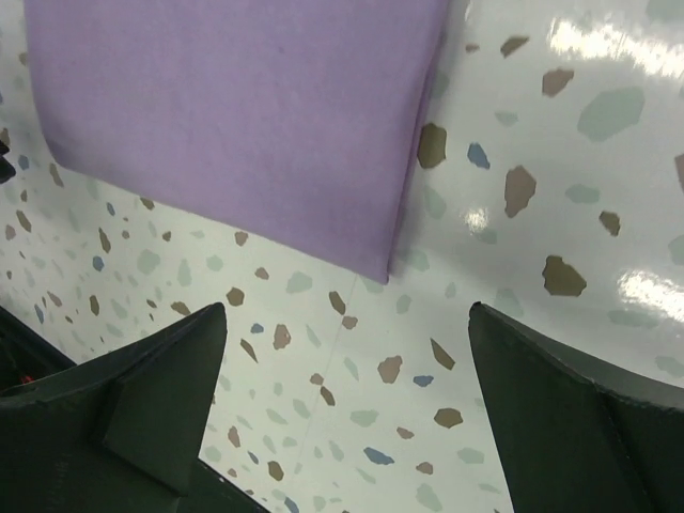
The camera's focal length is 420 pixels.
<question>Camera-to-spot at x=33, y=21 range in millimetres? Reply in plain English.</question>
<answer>Close to 256 millimeters.</answer>
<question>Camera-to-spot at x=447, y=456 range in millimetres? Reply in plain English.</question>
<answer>Close to 231 millimeters.</answer>
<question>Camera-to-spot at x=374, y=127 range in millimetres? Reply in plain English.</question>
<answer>Close to 188 millimeters.</answer>
